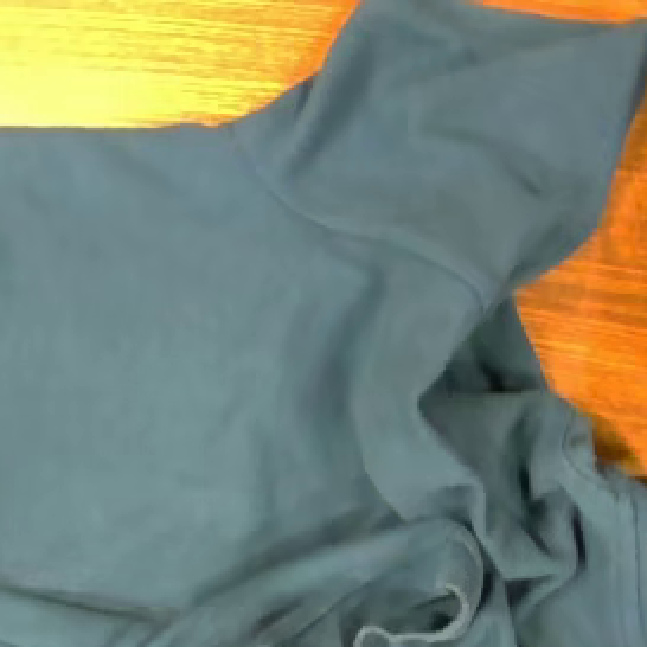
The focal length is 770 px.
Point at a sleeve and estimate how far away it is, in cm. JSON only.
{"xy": [441, 143], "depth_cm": 35.7}
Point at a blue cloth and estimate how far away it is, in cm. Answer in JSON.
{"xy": [58, 413], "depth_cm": 38.2}
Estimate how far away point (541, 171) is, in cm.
34.5
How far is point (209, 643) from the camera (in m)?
0.344
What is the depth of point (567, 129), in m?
0.342
